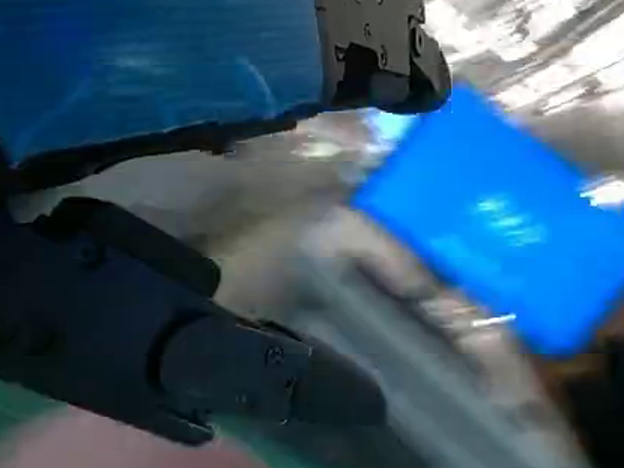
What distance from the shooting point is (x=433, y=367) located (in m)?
1.080

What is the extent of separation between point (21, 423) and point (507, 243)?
1.033m

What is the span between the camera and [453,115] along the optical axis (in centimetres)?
121.8

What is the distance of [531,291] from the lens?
48.01 inches

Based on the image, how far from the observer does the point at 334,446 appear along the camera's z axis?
1.409m

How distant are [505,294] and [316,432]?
55.7cm

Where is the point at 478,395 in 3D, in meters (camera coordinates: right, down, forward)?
(0.318, 0.306, 1.122)

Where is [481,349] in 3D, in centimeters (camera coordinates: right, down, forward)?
(41.7, 28.4, 144.3)

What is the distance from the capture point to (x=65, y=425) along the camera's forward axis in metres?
0.254

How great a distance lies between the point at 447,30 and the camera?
15.685ft

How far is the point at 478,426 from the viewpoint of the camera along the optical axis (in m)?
1.074

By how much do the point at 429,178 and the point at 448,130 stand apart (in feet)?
0.356

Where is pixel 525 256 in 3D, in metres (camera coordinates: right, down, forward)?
(0.445, 0.047, 1.217)

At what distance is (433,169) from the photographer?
122.9 cm

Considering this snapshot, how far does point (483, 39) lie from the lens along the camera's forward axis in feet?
15.499

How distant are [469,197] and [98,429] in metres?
1.047

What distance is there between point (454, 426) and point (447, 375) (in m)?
0.095

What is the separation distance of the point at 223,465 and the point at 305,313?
2.608ft
